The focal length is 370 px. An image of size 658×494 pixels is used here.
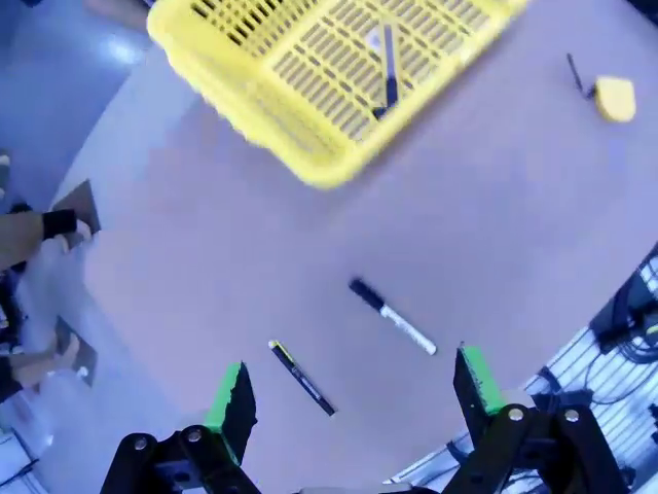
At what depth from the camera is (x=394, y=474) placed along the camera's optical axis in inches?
18.63

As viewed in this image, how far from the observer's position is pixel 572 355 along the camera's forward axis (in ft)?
1.768

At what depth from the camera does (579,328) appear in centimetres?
39.8

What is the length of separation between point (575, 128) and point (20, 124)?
2.794m

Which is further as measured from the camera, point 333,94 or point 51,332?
point 51,332

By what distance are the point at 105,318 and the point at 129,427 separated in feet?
2.139

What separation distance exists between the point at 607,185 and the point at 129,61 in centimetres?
194.9

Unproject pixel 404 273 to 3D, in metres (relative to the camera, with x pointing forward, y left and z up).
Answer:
(0.443, -0.093, -0.026)

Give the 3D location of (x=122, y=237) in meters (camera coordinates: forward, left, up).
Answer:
(0.534, 0.326, 0.023)

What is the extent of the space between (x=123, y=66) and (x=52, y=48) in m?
0.802

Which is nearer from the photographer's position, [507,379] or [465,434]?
[507,379]

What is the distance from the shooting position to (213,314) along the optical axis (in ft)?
1.667

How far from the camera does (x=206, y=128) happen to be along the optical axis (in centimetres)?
48.0

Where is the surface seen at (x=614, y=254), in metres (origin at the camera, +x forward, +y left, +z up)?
(0.378, -0.367, -0.004)

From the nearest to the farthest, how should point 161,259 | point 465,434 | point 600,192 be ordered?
1. point 600,192
2. point 161,259
3. point 465,434

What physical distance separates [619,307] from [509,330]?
0.280 metres

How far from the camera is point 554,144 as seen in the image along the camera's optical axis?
384mm

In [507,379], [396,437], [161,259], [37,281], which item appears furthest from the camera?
[37,281]

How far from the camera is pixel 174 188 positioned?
0.501 metres

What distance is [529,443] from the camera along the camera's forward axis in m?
0.085

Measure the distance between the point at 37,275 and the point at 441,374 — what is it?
2.355 m

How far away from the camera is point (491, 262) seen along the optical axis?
1.371 feet

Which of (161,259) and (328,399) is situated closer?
(328,399)
